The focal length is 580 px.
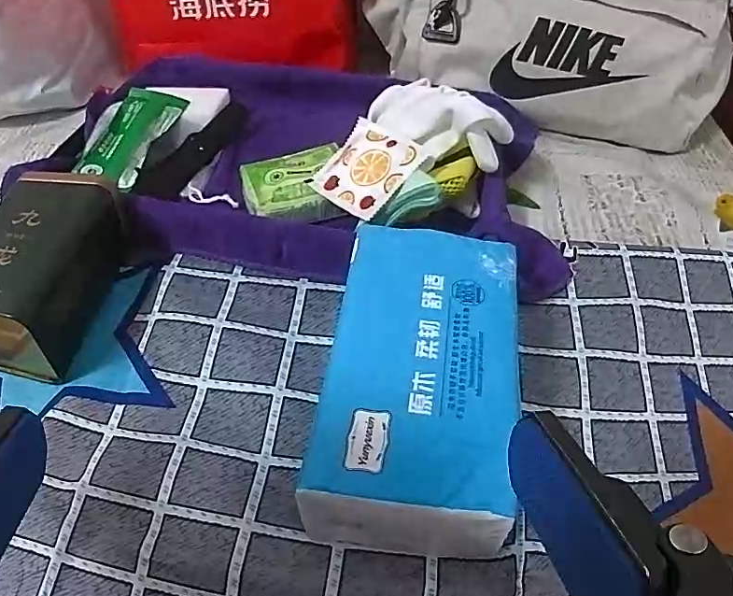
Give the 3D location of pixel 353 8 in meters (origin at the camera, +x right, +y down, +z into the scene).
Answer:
(-0.006, -0.267, 0.488)

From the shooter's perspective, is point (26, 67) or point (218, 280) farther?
point (26, 67)

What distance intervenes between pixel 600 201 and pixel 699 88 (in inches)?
6.99

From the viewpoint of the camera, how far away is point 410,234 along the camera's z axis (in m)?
0.304

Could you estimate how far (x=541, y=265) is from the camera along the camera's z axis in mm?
352

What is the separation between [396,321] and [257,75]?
0.322 metres

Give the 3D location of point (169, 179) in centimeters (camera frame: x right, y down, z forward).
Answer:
(-14.1, -8.5, 39.2)

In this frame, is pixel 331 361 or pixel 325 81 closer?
pixel 331 361

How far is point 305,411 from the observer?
29.5 cm

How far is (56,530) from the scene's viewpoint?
0.235m

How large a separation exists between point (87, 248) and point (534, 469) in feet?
0.935

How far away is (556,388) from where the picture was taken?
30.5 cm

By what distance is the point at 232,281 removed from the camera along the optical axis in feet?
1.158

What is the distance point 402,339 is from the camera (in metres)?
0.256

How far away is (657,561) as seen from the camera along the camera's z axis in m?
0.071

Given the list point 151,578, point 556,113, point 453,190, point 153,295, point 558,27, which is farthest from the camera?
point 556,113

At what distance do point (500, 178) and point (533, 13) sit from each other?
0.166 m

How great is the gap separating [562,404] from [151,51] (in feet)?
1.560

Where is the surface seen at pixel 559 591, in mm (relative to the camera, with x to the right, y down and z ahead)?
(91, 132, 225)

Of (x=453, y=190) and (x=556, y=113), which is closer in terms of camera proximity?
(x=453, y=190)

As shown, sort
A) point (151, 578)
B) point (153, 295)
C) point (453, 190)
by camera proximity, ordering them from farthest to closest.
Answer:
point (453, 190), point (153, 295), point (151, 578)

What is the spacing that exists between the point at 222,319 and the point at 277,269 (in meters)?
0.049

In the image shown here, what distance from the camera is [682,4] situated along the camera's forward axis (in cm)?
41.6
